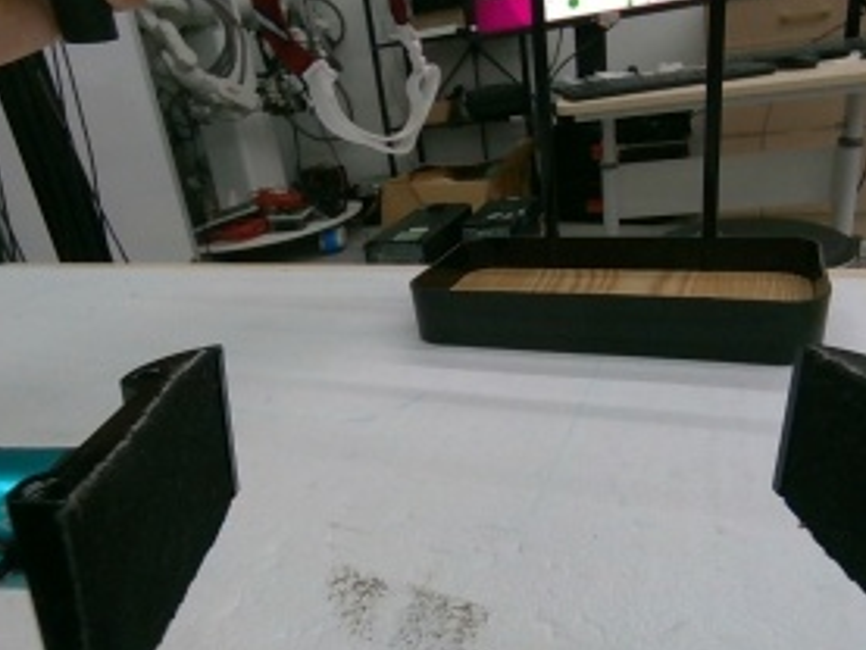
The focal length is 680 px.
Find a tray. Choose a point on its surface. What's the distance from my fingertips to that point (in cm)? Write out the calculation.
Where the fingertips would meet: at (487, 395), depth ≈ 11.2 cm
Tray: at (623, 320), depth ≈ 31.2 cm
Forward = object depth − fingertip depth = 31.2 − 11.2 = 20.0 cm
Right of the fingertips ≈ 7.8 cm
Down from the fingertips ≈ -2.3 cm
Straight-line distance = √(forward² + right² + down²) = √(20.0² + 7.8² + (-2.3)²) = 21.6 cm
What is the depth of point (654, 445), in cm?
25.2
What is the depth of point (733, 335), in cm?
29.4
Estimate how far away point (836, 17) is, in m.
2.026
